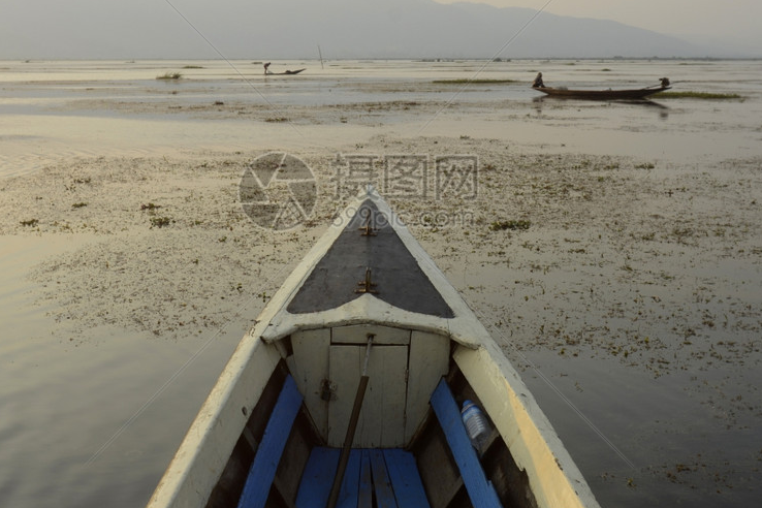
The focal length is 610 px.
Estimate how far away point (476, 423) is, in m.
4.090
